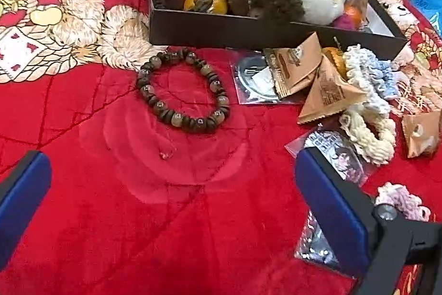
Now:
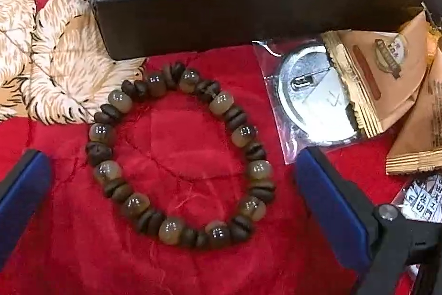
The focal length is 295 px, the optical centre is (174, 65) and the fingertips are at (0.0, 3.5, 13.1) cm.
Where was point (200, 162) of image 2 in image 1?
[193, 95]
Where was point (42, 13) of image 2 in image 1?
[108, 13]
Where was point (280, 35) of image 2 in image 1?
[242, 44]
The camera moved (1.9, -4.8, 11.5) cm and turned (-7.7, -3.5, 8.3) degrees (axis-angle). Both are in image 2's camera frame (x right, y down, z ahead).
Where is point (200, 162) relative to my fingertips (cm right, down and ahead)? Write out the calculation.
Match in image 1: (193, 95)
Lens distortion: small
Without the rotation = (193, 95) rotated by (7.7, 3.5, -8.3) degrees = (212, 51)
Disparity in y = 51 - 162 = -111 px
Pixels from centre = 51 - 65 = -14 px
Depth = (focal length * move down - pixels from centre * move ahead) / disparity = (295 * (-4.8) - (-14) * 11.5) / (-111) = (-1416 - (-161)) / (-111) = -1255 / (-111) = 11.3 cm
Right of the camera ~ 1.1 cm
Down from the camera ~ 3.9 cm
From the fingertips = (right, down, depth) - fingertips = (1.1, 3.9, 11.3) - (0.0, 3.5, 13.1) = (1.1, 0.4, -1.8) cm
Would closing now pinch that exact spot? yes
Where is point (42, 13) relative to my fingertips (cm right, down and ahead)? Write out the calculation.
Match in image 1: (108, 13)
Lens distortion: too large to triangulate
Depth ~ 15.3 cm
Right of the camera ~ -7.4 cm
Down from the camera ~ -2.9 cm
From the fingertips = (right, down, depth) - fingertips = (-7.4, -2.9, 15.3) - (0.0, 3.5, 13.1) = (-7.4, -6.4, 2.2) cm
Would closing now pinch that exact spot? no
